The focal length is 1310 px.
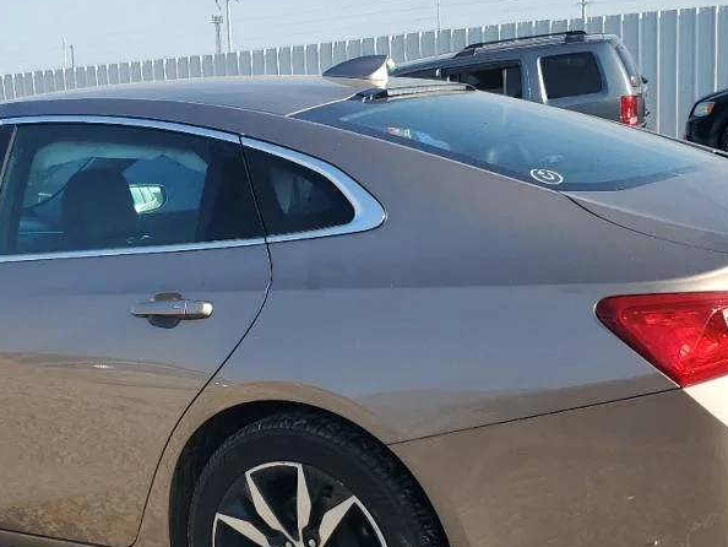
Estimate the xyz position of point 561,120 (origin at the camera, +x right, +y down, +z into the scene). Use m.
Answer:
(0.59, -0.46, 4.08)

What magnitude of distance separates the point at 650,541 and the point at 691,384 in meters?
0.37

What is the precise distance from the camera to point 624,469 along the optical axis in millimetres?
2903

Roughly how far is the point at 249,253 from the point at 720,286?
1.18 metres

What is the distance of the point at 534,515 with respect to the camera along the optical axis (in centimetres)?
299

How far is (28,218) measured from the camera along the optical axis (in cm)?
390

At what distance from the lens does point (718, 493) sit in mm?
2864

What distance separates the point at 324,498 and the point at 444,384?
0.46 m

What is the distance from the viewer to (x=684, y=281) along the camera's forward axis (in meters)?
2.88

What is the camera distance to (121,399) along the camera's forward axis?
352cm

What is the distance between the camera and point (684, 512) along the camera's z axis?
2.89 meters

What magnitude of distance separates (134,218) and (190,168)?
0.22 meters

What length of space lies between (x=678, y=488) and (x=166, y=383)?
133 cm

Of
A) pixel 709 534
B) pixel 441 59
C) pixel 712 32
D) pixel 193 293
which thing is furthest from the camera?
pixel 712 32

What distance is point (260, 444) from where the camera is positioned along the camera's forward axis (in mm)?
3276

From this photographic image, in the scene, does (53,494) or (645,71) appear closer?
(53,494)

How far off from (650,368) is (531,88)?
11.3 meters

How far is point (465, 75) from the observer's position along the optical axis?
14.2m

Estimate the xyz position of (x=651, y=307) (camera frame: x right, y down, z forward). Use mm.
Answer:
(614, 75, 2874)

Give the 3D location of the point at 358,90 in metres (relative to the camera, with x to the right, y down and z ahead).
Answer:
(-0.02, -0.55, 3.98)

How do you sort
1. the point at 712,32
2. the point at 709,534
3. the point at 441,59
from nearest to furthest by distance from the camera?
1. the point at 709,534
2. the point at 441,59
3. the point at 712,32

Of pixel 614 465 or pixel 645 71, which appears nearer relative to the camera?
pixel 614 465
